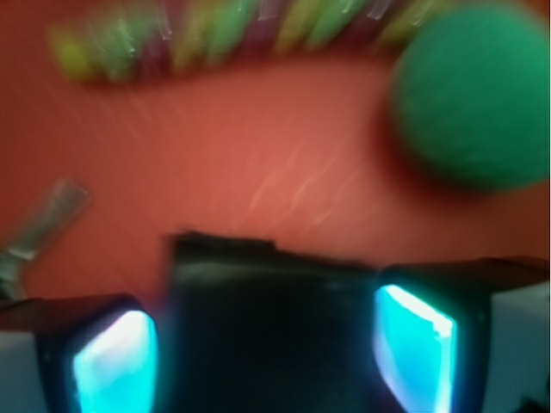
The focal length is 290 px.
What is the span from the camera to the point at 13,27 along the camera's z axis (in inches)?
3.77

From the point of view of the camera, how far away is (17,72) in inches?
3.69

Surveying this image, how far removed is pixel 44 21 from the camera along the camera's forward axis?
9.5cm
